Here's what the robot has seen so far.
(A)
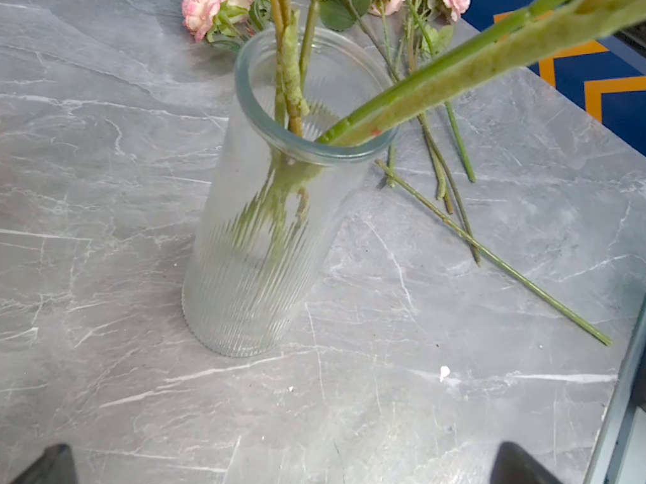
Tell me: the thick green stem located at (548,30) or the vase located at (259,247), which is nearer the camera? the thick green stem
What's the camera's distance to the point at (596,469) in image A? 36.1 centimeters
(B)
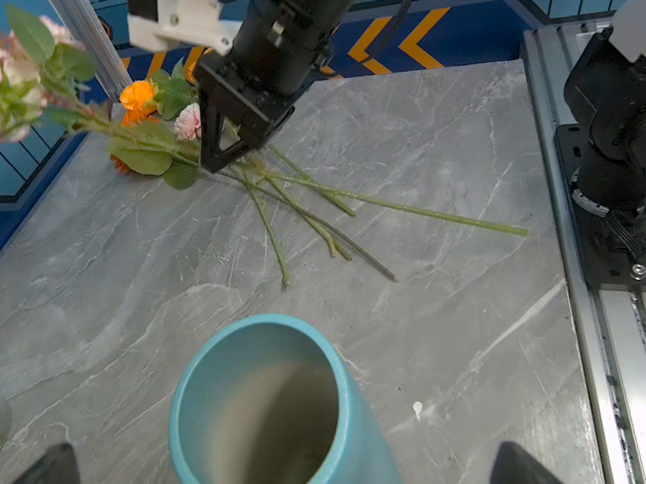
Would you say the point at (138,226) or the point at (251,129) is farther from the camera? the point at (138,226)
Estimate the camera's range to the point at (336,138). 58.3 centimeters
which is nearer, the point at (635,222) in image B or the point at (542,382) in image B the point at (542,382) in image B
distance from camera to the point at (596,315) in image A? 43.8 centimeters
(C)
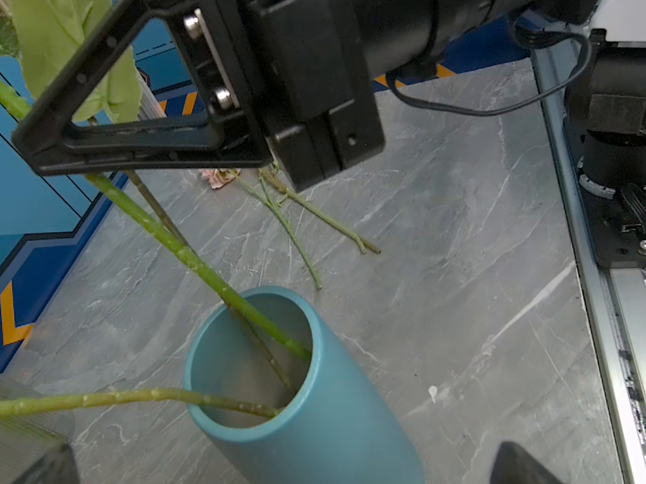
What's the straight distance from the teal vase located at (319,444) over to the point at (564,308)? 28.9 centimeters
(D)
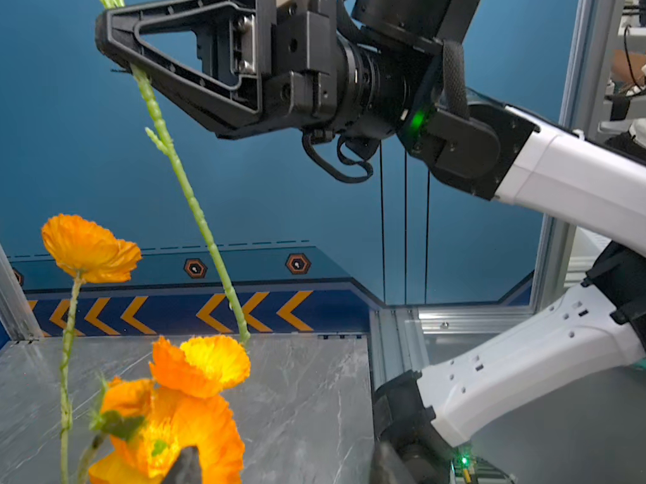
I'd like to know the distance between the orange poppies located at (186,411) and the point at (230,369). 3.1 centimeters
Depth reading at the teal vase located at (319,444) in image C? 19.4 centimeters
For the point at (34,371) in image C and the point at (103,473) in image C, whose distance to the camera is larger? the point at (34,371) in image C
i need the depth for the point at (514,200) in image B 46.6 centimeters
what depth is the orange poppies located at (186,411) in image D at 17.9 centimeters
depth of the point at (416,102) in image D 29.6 centimeters
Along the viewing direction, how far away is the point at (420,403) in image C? 37.9 centimeters
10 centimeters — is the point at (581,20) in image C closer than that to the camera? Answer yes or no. no
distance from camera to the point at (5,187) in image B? 62.1 centimeters
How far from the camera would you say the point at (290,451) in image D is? 59.0 centimeters
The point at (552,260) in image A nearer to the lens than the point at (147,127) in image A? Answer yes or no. no
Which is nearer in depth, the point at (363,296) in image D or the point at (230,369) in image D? the point at (230,369) in image D
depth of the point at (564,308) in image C 39.2 centimeters
